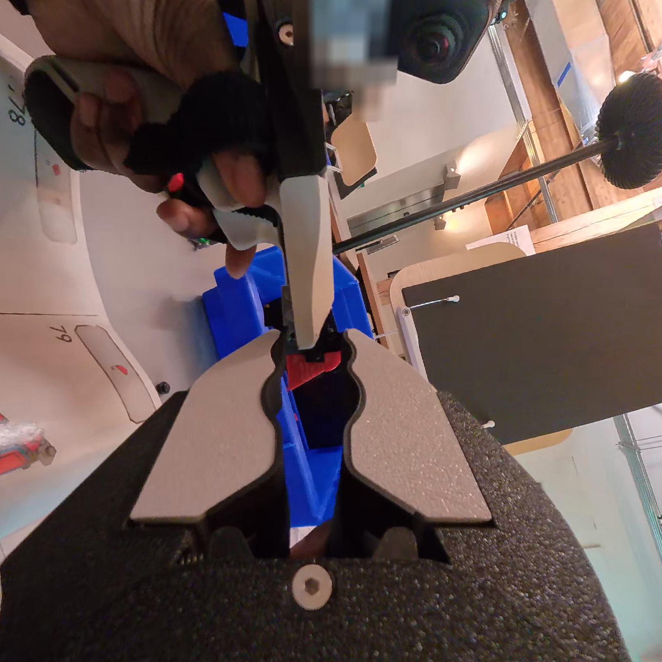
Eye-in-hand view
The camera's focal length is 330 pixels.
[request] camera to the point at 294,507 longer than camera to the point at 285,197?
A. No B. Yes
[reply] B.
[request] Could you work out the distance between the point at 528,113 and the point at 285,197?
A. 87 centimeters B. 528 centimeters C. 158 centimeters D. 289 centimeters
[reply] B.
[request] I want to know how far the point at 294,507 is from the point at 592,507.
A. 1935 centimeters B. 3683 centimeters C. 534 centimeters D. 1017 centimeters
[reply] C.
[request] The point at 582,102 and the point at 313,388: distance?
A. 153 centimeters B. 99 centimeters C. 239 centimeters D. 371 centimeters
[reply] D.
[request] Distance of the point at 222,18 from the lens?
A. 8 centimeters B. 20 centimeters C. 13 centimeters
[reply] C.
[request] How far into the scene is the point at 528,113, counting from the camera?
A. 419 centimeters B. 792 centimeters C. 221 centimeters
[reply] A.
